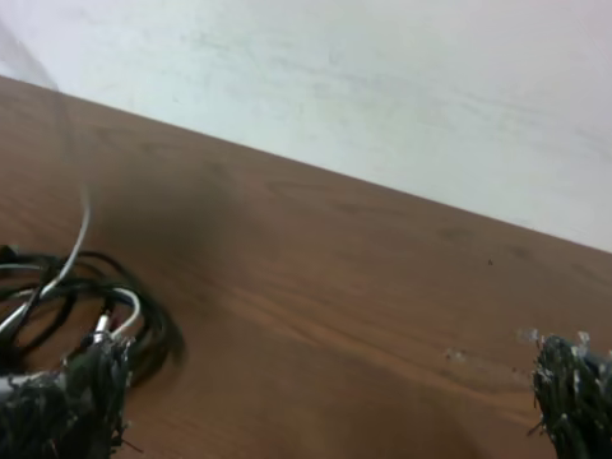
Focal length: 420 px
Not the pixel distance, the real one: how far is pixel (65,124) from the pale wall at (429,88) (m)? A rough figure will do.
roughly 0.53 meters

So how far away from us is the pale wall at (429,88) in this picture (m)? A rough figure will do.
roughly 0.52 meters

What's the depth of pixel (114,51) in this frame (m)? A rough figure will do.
roughly 0.66 meters

